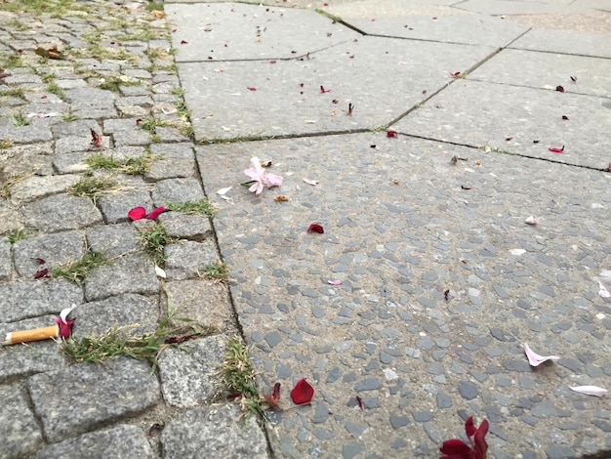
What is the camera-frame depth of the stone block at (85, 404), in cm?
29.6
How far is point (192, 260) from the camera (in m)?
0.41
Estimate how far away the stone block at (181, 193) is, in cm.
50.0
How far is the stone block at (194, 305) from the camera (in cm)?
36.9
